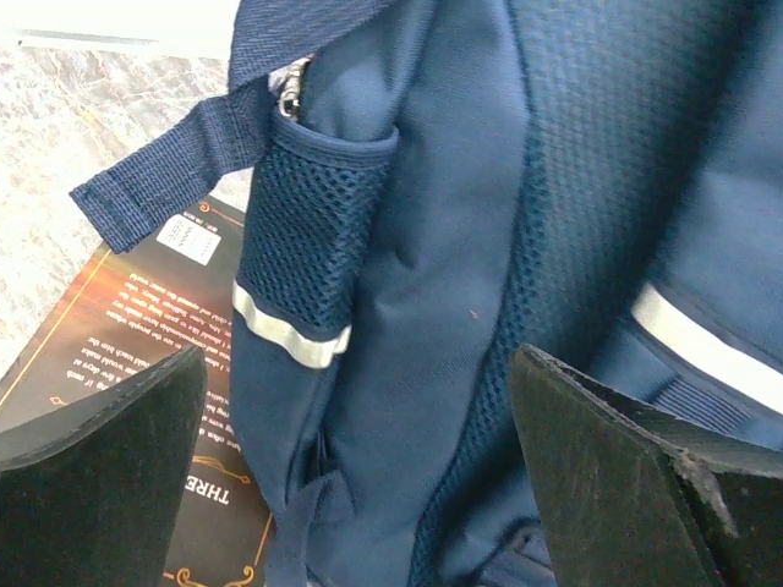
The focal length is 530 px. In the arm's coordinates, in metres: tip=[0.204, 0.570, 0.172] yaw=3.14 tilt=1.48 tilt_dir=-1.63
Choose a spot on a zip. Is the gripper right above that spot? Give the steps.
Zip: pixel (294, 84)
Where the gripper would land: (193, 470)
Offset right in the picture ≈ -0.032 m (as if seen from straight overhead; perspective puts the point's pixel right of the landing spot)
Offset up in the picture ≈ 0.082 m
Picture right, in the arm's axes = (cos(yaw), sin(yaw)) = (cos(3.14), sin(3.14)) = (-1.000, 0.002)
Picture up, in the arm's axes = (-sin(yaw), cos(yaw)) = (-0.002, -1.000)
Move = offset right * picture right + offset up * picture up = -0.032 * (-1.000, 0.002) + 0.082 * (-0.002, -1.000) = (0.032, -0.082) m
Target = tip + move = (0.204, 0.570) + (0.032, -0.082) = (0.236, 0.488) m
Distance to move = sqrt(0.032^2 + (-0.082)^2) = 0.088 m
Lined up (within 0.02 m)? 0.088 >= 0.02, so no
